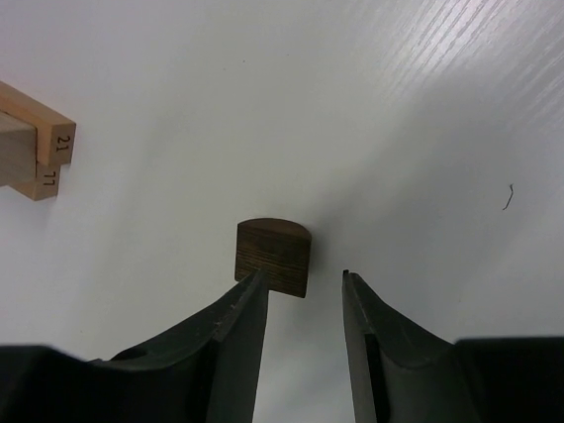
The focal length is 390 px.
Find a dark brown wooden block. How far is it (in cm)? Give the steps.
Location: (273, 246)
Edges: (237, 253), (309, 260)
Size in the image = √((309 - 237)² + (260 - 253)²) = 72 px
Physical size ≈ 3.4 cm
Depth = focal length × physical size / size in the image = 390 × 3.4 / 72 = 18.4 cm
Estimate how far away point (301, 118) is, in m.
0.168
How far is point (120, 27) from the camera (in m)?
0.180
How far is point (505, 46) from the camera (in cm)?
13.7
